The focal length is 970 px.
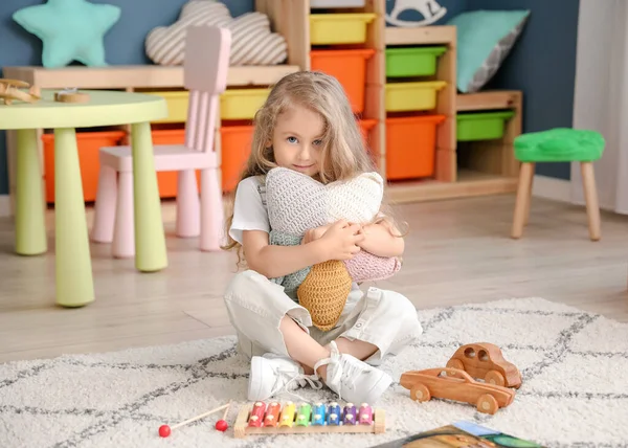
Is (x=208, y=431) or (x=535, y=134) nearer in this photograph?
(x=208, y=431)

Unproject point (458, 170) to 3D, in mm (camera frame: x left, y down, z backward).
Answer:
(-653, -243, -4367)

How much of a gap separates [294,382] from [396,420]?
0.73 feet

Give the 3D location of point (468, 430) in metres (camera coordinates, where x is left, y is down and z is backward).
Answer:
(-0.23, 0.30, -1.42)

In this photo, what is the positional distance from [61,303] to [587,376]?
4.08ft

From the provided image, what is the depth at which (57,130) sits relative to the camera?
2.28 metres

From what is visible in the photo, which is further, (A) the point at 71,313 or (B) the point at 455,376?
(A) the point at 71,313

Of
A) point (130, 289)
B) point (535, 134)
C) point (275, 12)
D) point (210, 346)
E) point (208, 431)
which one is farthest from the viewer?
point (275, 12)

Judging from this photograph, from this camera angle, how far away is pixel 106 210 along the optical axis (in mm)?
3096

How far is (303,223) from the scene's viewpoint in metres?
1.72

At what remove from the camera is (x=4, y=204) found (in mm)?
3625

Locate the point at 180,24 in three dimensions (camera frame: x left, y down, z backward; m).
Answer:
(0.51, -0.76, -3.69)

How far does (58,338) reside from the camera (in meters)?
2.10

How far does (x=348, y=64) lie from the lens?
3775 mm

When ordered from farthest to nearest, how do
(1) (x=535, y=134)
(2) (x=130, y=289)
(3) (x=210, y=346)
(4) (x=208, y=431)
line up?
1. (1) (x=535, y=134)
2. (2) (x=130, y=289)
3. (3) (x=210, y=346)
4. (4) (x=208, y=431)

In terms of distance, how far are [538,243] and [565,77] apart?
105 centimetres

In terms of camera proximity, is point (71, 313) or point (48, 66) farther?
point (48, 66)

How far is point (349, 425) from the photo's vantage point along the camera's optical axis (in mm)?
1516

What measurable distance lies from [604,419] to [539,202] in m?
2.34

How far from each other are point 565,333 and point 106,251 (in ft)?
4.94

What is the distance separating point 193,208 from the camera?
3.21 m

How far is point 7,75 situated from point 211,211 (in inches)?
42.7

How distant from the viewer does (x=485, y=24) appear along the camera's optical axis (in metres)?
4.07
